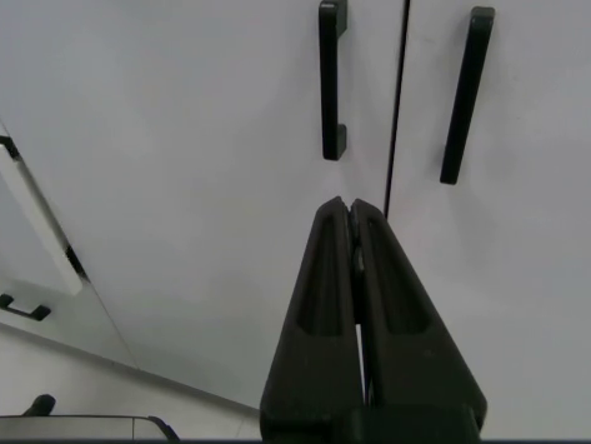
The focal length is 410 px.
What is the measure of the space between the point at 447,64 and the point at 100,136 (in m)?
0.30

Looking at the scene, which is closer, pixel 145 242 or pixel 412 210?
pixel 412 210

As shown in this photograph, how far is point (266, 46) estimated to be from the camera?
0.875ft

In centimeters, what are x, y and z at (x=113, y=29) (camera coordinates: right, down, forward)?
(-13.0, -13.8, 30.4)

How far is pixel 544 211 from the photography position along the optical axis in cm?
26.2

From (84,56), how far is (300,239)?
226 mm

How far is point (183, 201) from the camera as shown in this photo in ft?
1.30

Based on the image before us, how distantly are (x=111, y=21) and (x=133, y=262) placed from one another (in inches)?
11.04

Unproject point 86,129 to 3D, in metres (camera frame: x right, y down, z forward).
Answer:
(-0.186, -0.083, 0.383)

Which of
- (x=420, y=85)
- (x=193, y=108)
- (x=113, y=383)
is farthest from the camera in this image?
(x=113, y=383)

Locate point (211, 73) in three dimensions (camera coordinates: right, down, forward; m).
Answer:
(-0.058, -0.104, 0.295)

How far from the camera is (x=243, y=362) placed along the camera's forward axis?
554 millimetres

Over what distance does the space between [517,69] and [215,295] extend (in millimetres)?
374

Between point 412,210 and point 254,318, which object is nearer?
point 412,210

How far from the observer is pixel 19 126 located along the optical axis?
1.373 ft

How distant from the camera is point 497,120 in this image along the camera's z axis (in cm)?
23.9

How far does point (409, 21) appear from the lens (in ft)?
0.74

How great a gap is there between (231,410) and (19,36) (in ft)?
2.04

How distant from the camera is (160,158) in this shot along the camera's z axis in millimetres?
370

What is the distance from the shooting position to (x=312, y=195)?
329 mm

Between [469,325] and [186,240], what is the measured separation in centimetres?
28.5

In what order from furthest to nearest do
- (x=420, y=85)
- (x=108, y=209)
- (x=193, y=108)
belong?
(x=108, y=209), (x=193, y=108), (x=420, y=85)

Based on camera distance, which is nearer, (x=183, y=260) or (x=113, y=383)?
(x=183, y=260)
